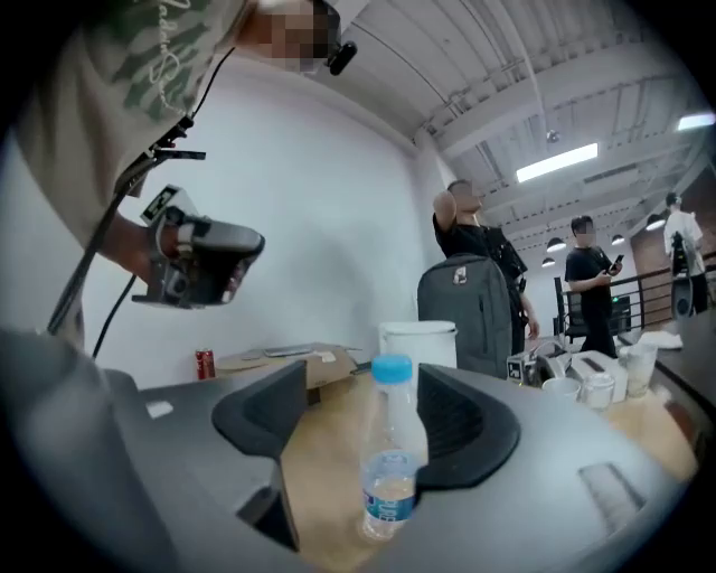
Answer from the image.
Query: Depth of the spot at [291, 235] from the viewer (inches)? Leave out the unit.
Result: 26.7
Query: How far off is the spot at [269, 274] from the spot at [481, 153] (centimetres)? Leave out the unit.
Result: 296.0
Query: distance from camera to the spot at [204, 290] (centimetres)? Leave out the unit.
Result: 16.3
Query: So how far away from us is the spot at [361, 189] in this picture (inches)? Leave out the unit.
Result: 38.8
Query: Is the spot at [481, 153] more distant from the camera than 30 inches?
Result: Yes
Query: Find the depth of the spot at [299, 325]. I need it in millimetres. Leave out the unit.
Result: 636
